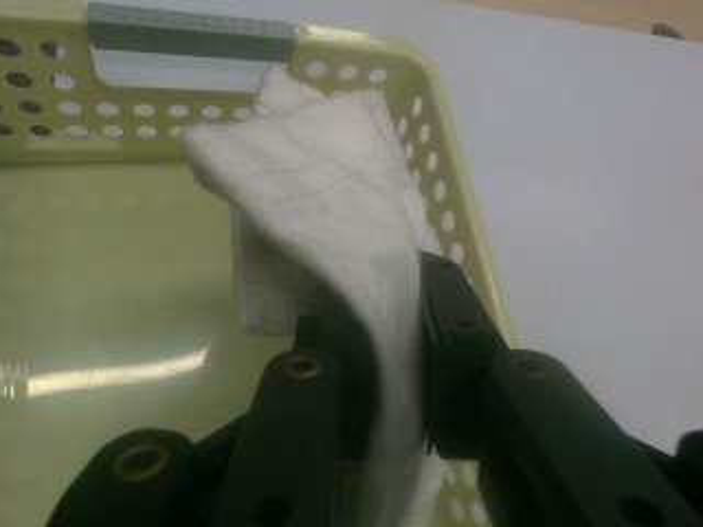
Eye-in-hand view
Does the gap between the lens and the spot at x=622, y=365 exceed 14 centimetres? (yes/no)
yes
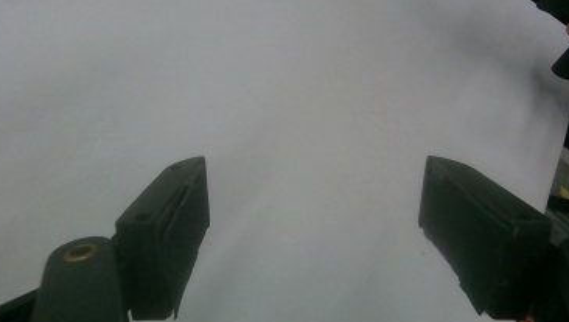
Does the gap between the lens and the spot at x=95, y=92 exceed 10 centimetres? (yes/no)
yes
